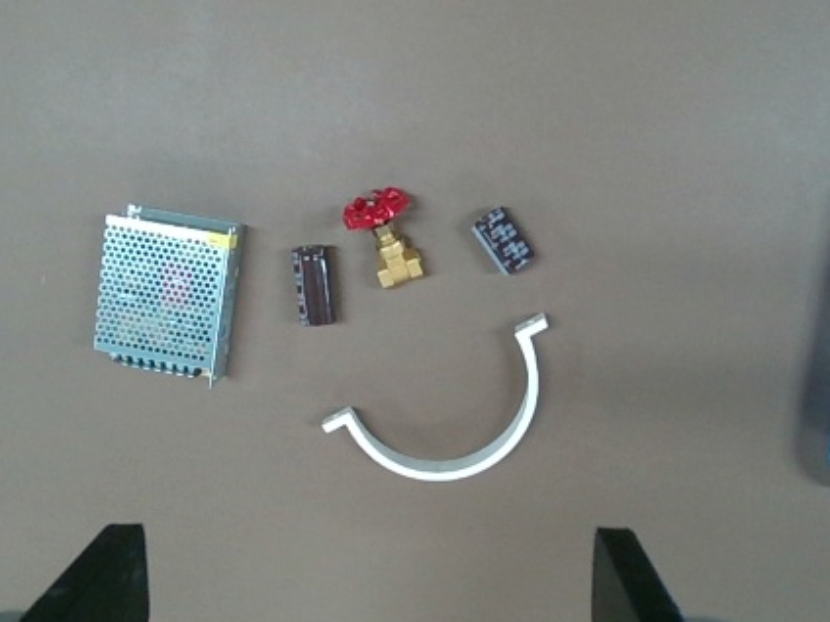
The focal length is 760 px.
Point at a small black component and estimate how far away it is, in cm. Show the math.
Pixel: (314, 282)
Edge pixels: (308, 245), (317, 323)
Span in the image = √((317 - 308)² + (323 - 245)²) = 79 px
True span ≈ 6.2 cm
Depth = focal length × true span / span in the image = 760 × 6.2 / 79 = 59.6 cm
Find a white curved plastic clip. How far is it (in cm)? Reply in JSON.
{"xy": [431, 470], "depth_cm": 62.3}
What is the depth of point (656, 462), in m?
0.624
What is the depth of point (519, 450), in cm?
63.1
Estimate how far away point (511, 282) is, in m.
0.610
